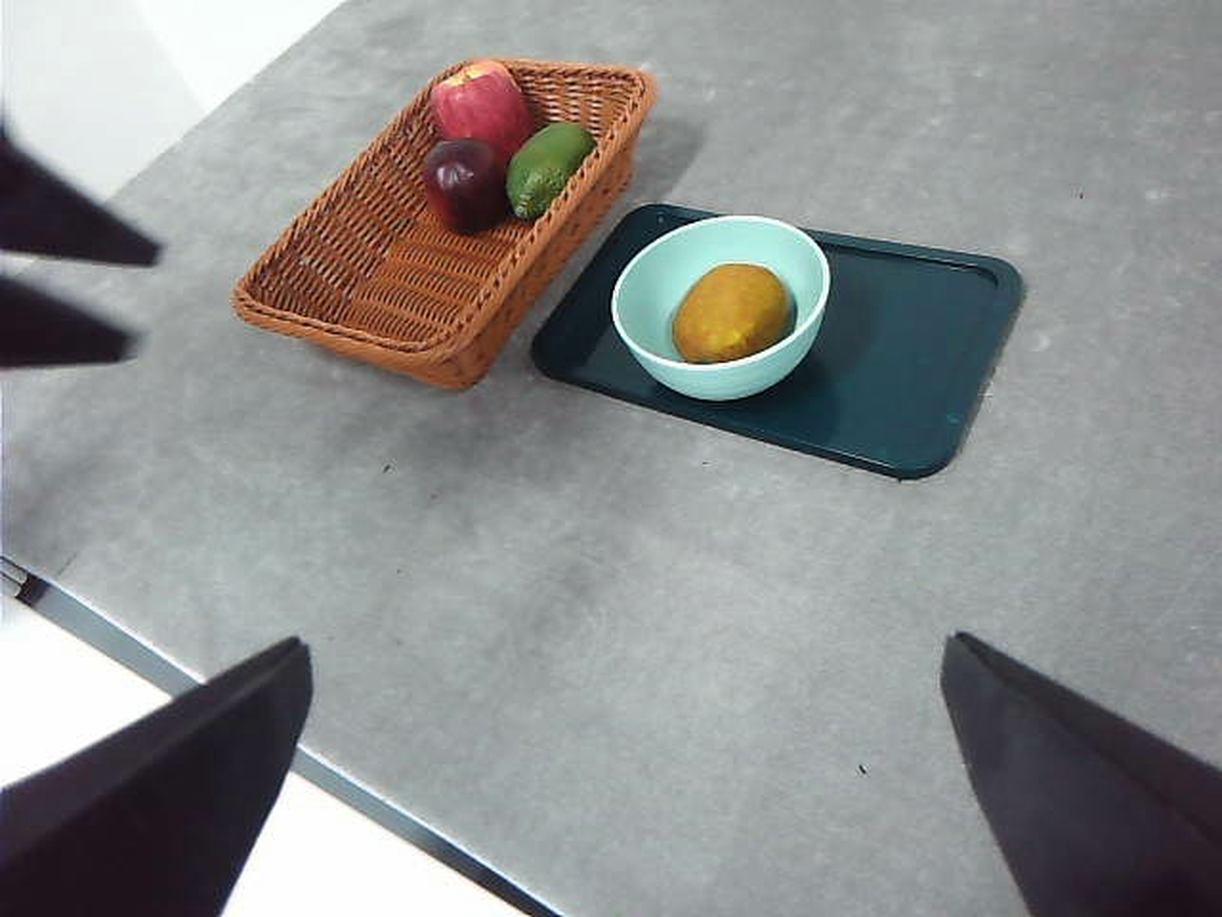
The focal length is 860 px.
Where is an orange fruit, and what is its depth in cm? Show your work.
Location: (730, 312)
Edges: (674, 314), (789, 314)
Apparent span = 789 − 674 = 115 px
True span ≈ 6.5 cm
Depth = focal length × true span ÷ apparent span = 860 × 6.5 ÷ 115 = 48.6 cm
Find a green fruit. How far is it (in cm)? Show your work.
Location: (548, 170)
Edges: (512, 208), (576, 123)
Apparent span = √((576 − 512)² + (208 − 123)²) = 106 px
True span ≈ 7.4 cm
Depth = focal length × true span ÷ apparent span = 860 × 7.4 ÷ 106 = 60.0 cm
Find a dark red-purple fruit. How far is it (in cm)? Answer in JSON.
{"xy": [463, 182], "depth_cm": 59.1}
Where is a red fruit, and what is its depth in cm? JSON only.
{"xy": [480, 100], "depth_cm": 61.8}
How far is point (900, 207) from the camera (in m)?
0.56
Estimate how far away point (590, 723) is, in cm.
40.3
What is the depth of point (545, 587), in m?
0.45
